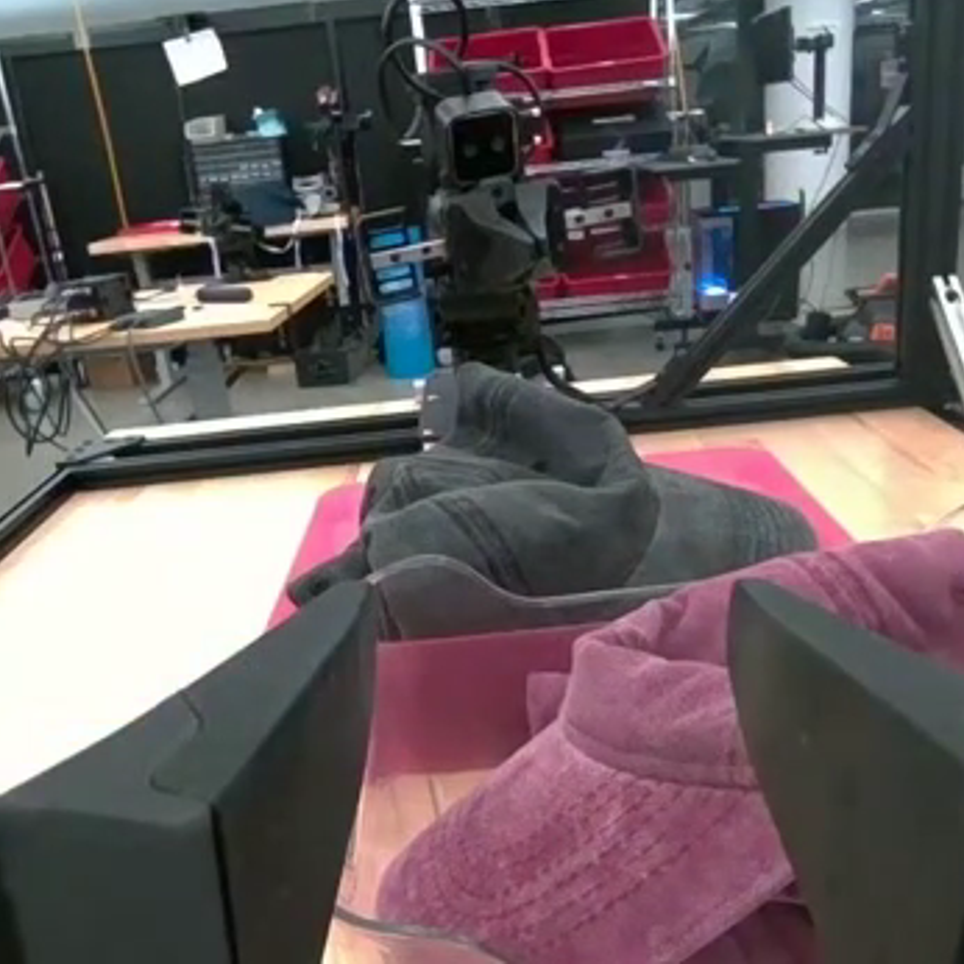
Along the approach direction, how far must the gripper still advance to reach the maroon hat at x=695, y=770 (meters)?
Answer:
Approximately 0.082 meters.
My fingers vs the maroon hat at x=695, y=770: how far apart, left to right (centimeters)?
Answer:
Best guess: 4.2 centimeters right.
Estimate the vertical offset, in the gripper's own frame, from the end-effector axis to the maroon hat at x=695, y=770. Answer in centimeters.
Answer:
You'd move 8.5 centimeters down.
